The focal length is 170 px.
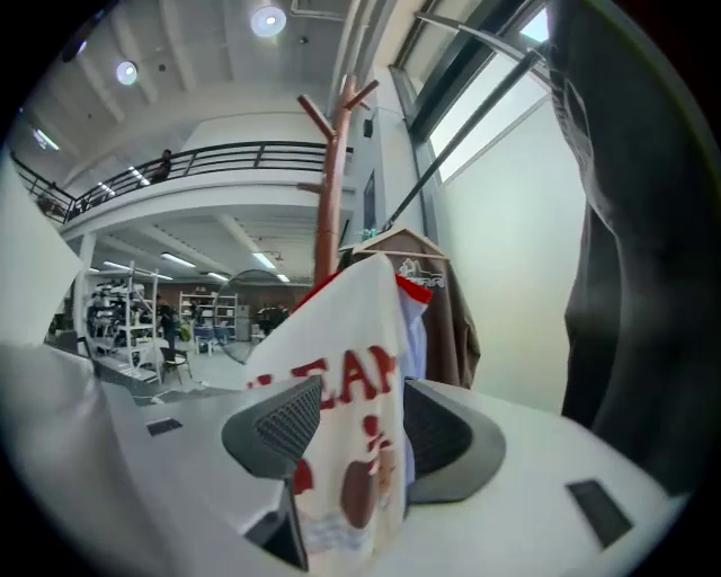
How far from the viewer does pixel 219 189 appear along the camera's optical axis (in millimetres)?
1594

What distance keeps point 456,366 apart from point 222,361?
4969 millimetres

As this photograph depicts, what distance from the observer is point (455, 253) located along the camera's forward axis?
866mm

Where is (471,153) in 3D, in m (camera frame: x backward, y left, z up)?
(-0.669, -0.609, 0.771)

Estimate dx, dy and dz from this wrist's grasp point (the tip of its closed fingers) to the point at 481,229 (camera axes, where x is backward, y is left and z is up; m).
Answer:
(-0.580, -0.593, 0.370)

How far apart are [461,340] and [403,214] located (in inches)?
29.78

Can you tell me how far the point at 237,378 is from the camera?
2.662 m

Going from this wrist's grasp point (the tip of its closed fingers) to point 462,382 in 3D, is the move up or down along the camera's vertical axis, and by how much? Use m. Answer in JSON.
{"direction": "down", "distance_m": 0.285}

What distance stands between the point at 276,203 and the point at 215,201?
32.33 inches

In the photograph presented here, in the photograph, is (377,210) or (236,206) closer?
(377,210)

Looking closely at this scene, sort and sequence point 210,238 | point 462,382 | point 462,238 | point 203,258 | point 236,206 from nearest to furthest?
point 462,382, point 462,238, point 236,206, point 210,238, point 203,258

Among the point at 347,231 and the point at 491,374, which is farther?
the point at 347,231

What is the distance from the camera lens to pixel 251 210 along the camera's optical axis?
5.974 ft

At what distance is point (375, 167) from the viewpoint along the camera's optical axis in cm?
108.8

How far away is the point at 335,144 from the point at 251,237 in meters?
3.784

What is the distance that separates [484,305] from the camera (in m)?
0.681

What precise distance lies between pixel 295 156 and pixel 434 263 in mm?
2769

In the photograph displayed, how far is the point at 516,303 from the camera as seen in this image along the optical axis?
0.530m

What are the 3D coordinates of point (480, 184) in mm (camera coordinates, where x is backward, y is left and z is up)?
(-654, -601, 552)

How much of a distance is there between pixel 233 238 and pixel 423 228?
12.414 ft

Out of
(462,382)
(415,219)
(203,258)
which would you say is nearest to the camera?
(462,382)

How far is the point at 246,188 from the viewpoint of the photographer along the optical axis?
168.7 centimetres

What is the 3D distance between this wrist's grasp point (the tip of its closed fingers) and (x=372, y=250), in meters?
0.489

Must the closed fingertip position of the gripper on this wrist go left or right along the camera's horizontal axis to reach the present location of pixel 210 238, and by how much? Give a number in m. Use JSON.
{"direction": "left", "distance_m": 3.220}

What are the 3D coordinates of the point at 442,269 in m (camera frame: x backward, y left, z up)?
(-0.646, -0.334, 0.103)

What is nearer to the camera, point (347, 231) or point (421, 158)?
point (421, 158)

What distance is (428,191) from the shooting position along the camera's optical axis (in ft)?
3.155
